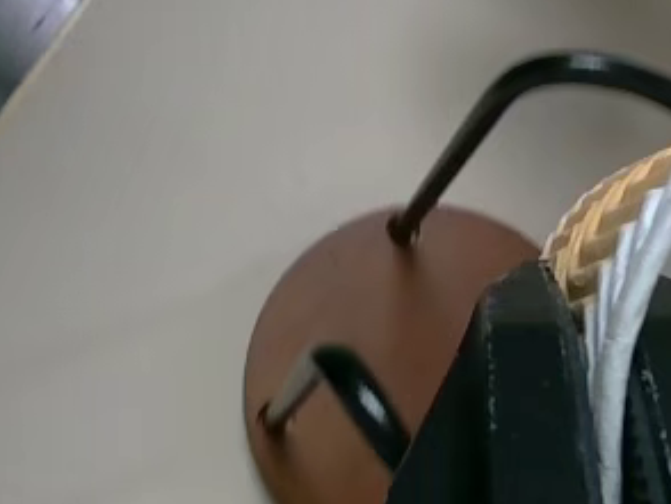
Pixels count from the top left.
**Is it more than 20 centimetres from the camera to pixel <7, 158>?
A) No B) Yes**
B

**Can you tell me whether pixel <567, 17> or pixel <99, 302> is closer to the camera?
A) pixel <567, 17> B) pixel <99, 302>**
B

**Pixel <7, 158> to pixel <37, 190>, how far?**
1.2 centimetres

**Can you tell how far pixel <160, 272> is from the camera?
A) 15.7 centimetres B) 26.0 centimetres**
B

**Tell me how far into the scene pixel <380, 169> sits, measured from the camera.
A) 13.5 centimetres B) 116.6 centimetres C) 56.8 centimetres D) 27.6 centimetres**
D

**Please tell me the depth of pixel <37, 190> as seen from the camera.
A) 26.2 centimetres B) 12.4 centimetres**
A

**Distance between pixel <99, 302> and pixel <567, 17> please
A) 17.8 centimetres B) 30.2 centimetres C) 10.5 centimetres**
A

